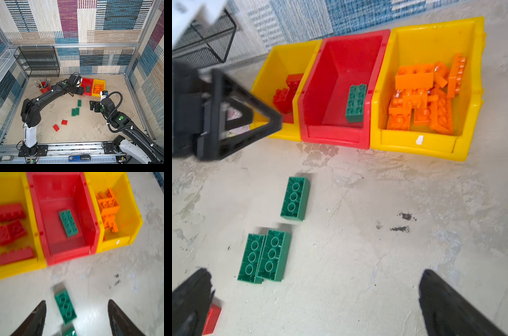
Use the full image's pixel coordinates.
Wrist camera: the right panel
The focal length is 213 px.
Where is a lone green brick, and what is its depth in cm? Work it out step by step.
Location: (295, 199)
Opposite edges: (284, 196), (307, 200)
Apparent size = √((307 − 284)² + (200 − 196)²) = 23 px
Actual size ≈ 3.9 cm
Distance = focal length × actual size / apparent size = 213 × 3.9 / 23 = 36.1 cm
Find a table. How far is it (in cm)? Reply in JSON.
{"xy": [474, 241], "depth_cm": 24.8}
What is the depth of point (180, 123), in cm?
14.9
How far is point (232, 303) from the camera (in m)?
0.326
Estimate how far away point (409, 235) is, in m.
0.275
